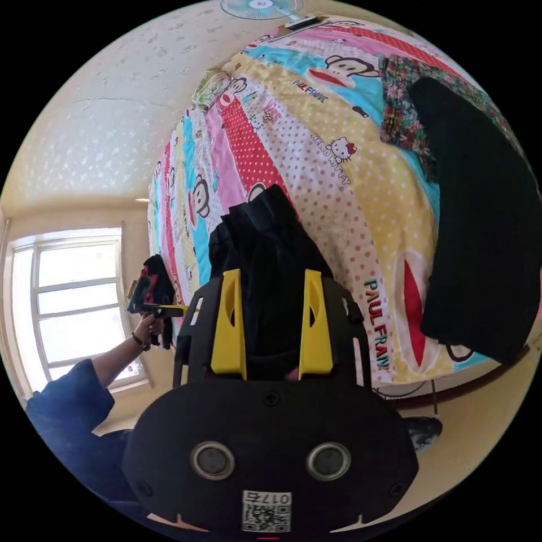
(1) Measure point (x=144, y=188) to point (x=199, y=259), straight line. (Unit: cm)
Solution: Approximately 151.5 centimeters.
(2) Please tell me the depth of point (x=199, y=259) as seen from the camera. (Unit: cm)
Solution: Approximately 51.2 centimeters.
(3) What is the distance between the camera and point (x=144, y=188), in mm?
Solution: Approximately 1153 millimeters.
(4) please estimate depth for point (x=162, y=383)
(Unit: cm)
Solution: Approximately 116.8 centimeters.
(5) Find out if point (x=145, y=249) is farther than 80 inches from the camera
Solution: No.
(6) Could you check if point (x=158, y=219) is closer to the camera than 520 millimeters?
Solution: No.
